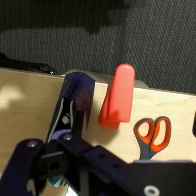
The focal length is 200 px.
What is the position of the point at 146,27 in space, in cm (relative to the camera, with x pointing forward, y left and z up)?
(106.2, -26.0, 37.9)

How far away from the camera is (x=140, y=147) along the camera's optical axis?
1.336ft

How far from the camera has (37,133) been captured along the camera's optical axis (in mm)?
420

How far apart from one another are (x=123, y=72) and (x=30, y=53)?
91.5cm

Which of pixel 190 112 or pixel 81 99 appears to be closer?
pixel 81 99

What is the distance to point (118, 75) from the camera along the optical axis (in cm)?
36.4

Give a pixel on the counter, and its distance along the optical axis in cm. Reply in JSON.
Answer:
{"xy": [189, 109], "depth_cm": 39.2}

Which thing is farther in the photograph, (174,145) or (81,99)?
(174,145)

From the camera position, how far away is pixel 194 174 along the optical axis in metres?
0.088

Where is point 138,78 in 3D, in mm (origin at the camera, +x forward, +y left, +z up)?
(1111, -228, 106)

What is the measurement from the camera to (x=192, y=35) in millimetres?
1053

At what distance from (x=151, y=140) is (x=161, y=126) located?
0.114 feet

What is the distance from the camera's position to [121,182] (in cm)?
7.3

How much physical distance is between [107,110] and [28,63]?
0.762 meters

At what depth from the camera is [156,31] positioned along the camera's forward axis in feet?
3.486

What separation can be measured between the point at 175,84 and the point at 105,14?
0.542m

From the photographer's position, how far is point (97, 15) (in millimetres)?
1069

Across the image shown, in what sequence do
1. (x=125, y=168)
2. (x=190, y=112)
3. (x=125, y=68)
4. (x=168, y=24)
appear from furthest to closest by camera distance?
(x=168, y=24) → (x=190, y=112) → (x=125, y=68) → (x=125, y=168)

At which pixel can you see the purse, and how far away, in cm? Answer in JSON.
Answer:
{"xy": [80, 93], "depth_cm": 30.3}
